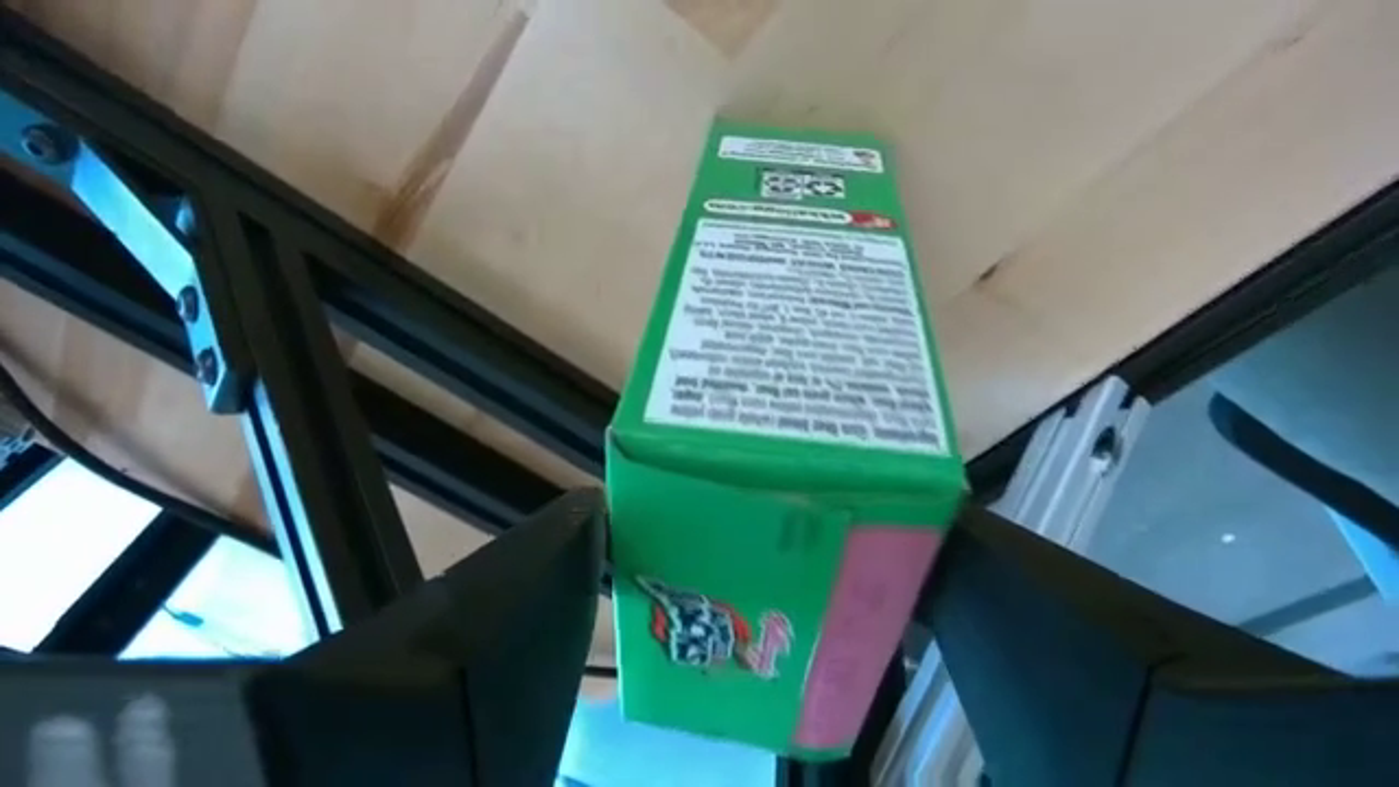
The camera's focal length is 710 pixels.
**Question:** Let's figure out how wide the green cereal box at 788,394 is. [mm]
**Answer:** About 42 millimetres

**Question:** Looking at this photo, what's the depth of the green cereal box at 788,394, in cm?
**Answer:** About 9.0 centimetres

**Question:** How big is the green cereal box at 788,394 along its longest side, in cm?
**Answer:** About 11.7 centimetres

